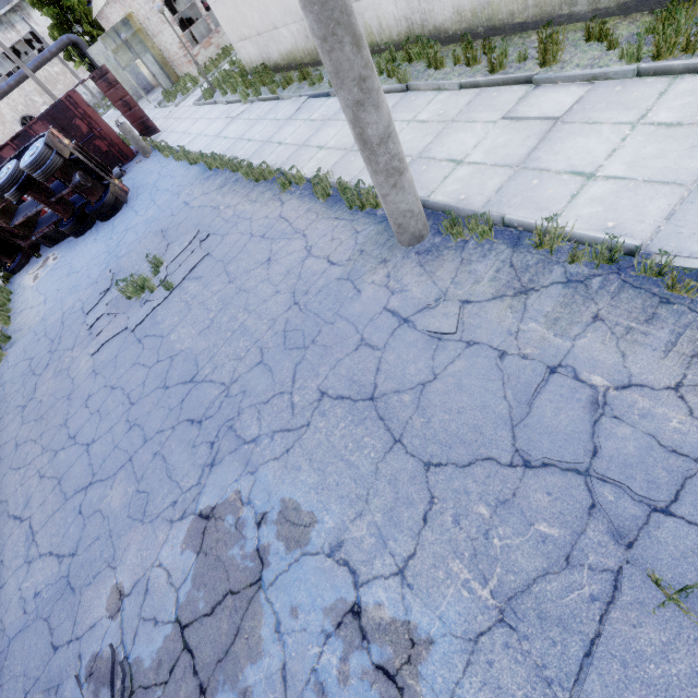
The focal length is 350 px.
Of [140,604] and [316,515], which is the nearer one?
[316,515]

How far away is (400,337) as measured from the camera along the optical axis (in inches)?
171

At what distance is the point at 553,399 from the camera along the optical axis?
10.4 feet

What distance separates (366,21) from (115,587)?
1317 cm

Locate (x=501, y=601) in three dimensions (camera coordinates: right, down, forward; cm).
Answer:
(114, 190, 262)

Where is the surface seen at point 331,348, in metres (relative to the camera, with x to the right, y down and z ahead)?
(-0.24, -0.01, 4.75)

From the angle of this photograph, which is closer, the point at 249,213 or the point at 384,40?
the point at 249,213

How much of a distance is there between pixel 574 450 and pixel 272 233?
634 centimetres

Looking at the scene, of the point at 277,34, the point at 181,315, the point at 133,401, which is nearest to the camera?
the point at 133,401

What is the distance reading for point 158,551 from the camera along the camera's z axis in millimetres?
4203

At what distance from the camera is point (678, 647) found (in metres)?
2.13

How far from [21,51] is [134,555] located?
3059 inches

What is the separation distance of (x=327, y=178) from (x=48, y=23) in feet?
185

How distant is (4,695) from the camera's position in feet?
13.3

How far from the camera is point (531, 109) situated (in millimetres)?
5527

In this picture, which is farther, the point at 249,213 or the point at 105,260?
the point at 105,260

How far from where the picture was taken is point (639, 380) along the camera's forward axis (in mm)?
2990

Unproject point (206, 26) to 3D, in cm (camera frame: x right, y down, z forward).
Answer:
(-909, -2059, 2230)

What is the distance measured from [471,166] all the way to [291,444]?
4.99 meters

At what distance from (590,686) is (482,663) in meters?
0.65

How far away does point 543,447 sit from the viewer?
3000mm

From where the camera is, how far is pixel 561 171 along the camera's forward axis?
183 inches

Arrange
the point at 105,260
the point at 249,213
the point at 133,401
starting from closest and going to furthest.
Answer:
the point at 133,401 → the point at 249,213 → the point at 105,260
